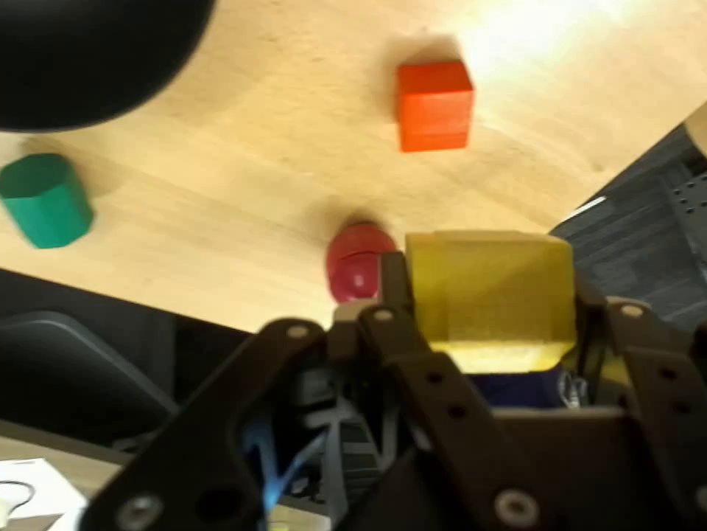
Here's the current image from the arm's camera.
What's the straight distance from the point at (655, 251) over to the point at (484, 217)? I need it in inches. 58.6 inches
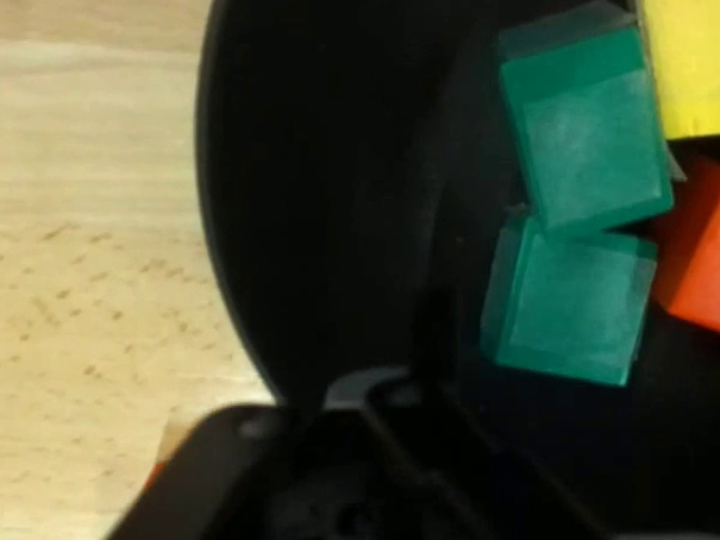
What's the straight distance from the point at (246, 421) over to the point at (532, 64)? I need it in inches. 3.5 inches
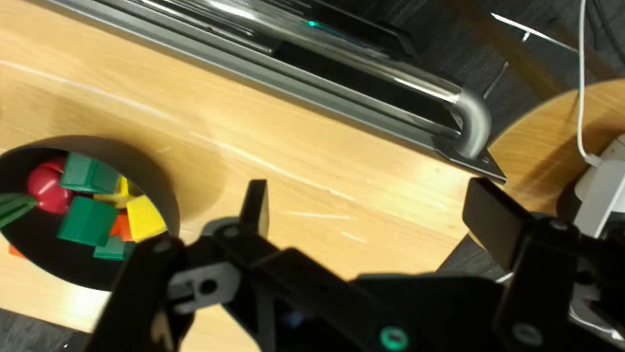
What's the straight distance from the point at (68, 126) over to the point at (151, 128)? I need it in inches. 3.3 inches
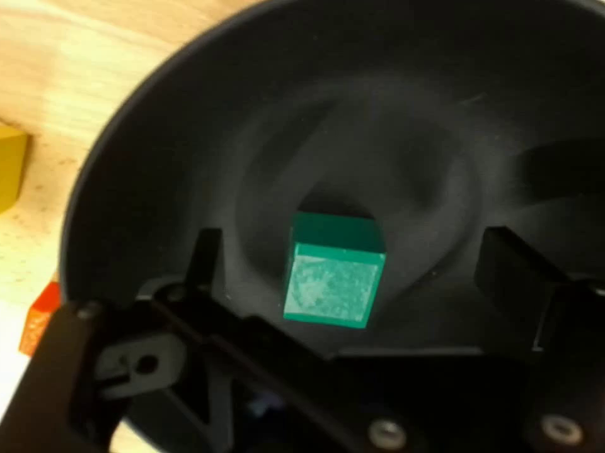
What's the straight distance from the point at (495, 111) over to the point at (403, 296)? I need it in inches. 3.2 inches
